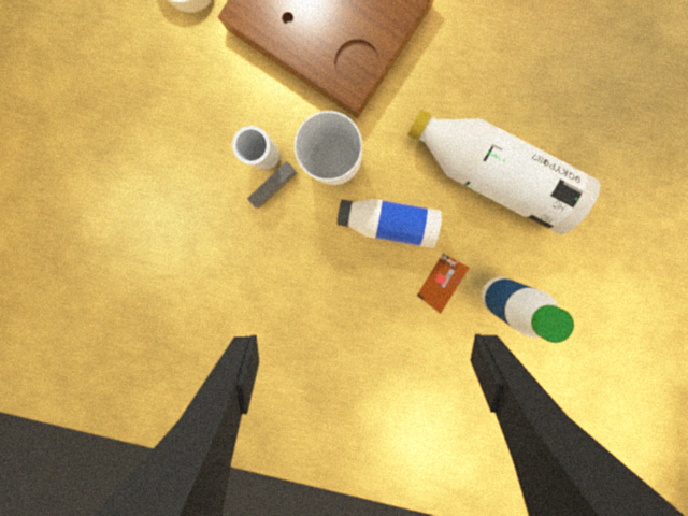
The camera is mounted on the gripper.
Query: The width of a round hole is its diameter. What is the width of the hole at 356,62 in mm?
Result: 48
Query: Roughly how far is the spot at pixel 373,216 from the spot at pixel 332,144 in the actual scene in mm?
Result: 104
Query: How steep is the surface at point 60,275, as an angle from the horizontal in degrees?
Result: 0
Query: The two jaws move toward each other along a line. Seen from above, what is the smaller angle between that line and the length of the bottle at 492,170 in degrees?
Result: 28
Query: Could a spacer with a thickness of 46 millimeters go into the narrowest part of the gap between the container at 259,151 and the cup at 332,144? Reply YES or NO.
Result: NO
